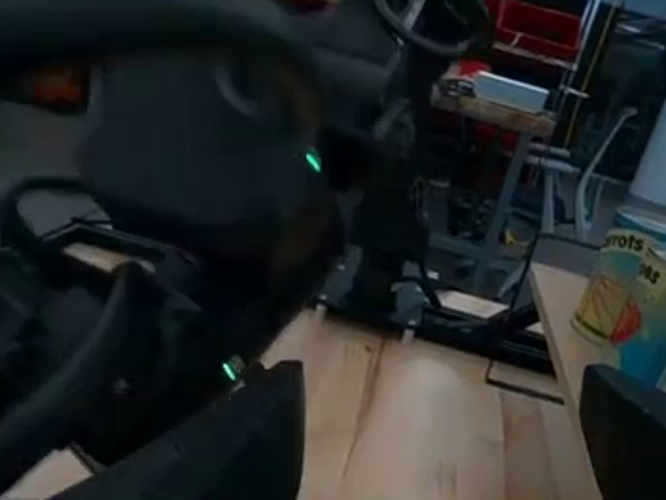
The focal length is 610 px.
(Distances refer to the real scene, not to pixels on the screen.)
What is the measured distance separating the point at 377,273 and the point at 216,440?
67.1 centimetres

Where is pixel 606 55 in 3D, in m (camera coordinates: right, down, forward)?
(2.057, -1.461, 4.478)

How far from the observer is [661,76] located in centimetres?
445.1

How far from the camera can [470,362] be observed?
75.6 cm

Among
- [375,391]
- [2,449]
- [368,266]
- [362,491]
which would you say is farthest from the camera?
[368,266]

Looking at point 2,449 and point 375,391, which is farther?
point 375,391

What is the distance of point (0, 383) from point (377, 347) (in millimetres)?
576

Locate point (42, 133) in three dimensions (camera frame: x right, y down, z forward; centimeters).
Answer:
(-205.3, -82.2, 467.4)

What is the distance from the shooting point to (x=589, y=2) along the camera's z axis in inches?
179.37

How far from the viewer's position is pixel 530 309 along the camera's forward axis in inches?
28.98

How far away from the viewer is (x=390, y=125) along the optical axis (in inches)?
11.05

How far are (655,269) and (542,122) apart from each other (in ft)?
8.028

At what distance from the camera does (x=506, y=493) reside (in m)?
0.522

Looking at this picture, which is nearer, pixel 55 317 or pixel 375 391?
pixel 55 317

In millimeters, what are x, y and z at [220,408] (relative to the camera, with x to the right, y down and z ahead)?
(-15, 22, 86)

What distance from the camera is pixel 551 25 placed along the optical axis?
398.6 centimetres

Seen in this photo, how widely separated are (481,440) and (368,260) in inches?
9.95

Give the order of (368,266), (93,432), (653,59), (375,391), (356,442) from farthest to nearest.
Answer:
1. (653,59)
2. (368,266)
3. (375,391)
4. (356,442)
5. (93,432)

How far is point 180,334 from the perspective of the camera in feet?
0.717

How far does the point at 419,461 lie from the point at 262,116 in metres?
0.438

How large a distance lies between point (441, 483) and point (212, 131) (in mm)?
431

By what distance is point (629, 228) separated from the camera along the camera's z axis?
41.2 cm
